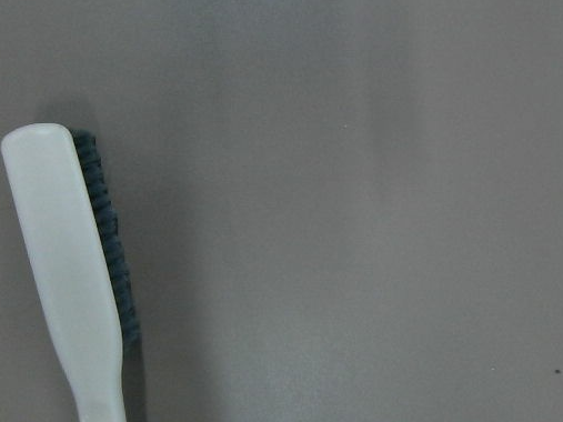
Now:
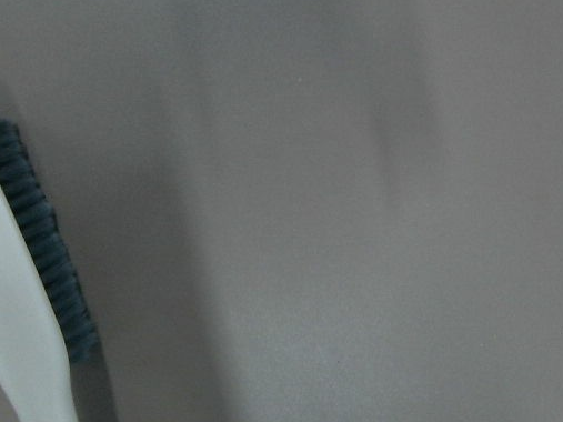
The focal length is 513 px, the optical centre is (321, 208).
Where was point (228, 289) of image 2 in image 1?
[261, 301]
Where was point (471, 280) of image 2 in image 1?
[475, 315]
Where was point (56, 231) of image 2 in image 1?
[116, 234]
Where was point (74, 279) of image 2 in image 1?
[126, 278]
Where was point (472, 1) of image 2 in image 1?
[496, 76]
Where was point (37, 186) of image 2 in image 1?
[105, 191]
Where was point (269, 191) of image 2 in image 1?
[308, 218]
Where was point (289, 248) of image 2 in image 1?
[319, 270]
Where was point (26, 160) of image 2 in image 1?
[99, 168]
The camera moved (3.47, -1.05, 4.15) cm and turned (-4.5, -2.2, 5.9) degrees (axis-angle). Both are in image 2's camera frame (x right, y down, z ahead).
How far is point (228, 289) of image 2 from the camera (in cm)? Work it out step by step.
Match in image 1: (261, 301)
Lens distortion: small
Corrected for the turn = (261, 301) rotated by (4.5, 2.2, -5.9) degrees = (289, 264)
Parallax in x = 289 − 228 = 61 px
Pixels from centre = 289 − 321 = -32 px
Depth = (focal length × move right − pixels from centre × move ahead) / parallax = (513 × 3.47 − (-32) × 4.15) / 61 = (1780.11 − (-132.8)) / 61 = 1912.91 / 61 = 31.4 cm
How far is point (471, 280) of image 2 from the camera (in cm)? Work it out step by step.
Match in image 1: (475, 315)
Lens distortion: small
Corrected for the turn = (475, 315) rotated by (4.5, 2.2, -5.9) degrees = (503, 257)
Parallax in x = 503 − 471 = 32 px
Pixels from centre = 503 − 321 = 182 px
Depth = (focal length × move right − pixels from centre × move ahead) / parallax = (513 × 3.47 − 182 × 4.15) / 32 = (1780.11 − 755.3) / 32 = 1024.81 / 32 = 32.0 cm
